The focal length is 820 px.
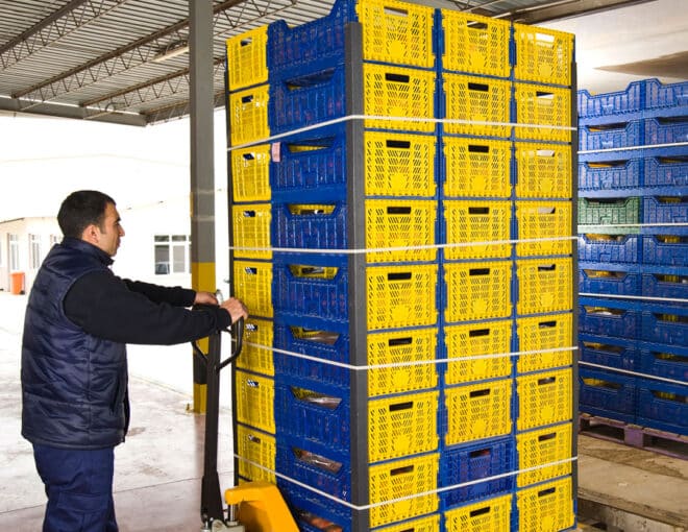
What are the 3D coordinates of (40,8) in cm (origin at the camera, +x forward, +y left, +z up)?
(1510, 557, 471)

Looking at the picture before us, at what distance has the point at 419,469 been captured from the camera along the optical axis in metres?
4.62

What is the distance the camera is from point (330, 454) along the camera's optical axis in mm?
4574

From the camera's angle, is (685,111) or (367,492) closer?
(367,492)

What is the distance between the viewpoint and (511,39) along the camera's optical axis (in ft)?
16.4

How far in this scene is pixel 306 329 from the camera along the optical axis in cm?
492

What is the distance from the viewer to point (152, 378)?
13086 millimetres

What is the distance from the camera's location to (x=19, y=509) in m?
6.55

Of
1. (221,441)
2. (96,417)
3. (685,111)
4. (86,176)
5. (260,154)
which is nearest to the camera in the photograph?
(96,417)

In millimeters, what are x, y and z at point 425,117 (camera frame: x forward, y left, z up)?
(4586, -455, 827)

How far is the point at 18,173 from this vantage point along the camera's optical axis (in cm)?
2678

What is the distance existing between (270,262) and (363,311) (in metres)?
0.96

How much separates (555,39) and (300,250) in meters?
2.14

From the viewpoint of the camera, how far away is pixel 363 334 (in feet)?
14.2

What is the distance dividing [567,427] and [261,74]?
2.97m

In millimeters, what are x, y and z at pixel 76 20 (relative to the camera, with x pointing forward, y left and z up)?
(15500, 5028, 4617)

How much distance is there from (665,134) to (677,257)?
1088mm

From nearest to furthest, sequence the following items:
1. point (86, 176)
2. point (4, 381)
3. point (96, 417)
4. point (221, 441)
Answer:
point (96, 417)
point (221, 441)
point (4, 381)
point (86, 176)

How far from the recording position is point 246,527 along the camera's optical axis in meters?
5.01

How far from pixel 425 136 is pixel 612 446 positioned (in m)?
4.22

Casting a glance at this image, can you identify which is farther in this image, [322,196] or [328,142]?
[328,142]

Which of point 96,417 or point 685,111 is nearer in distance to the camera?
point 96,417

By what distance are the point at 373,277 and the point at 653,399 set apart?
4149 mm
